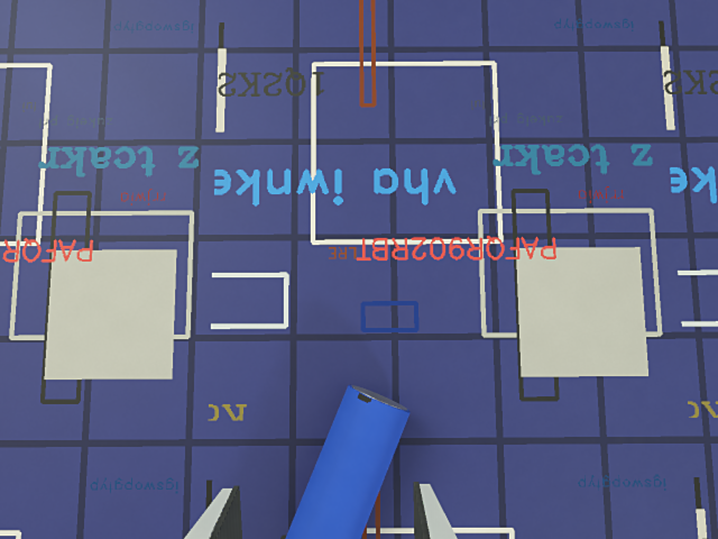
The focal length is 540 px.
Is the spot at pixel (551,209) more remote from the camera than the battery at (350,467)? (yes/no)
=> yes
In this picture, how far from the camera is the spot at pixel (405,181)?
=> 18.8 centimeters
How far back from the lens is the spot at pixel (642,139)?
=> 19.0 centimeters
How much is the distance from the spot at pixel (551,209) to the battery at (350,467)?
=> 10.9 centimeters
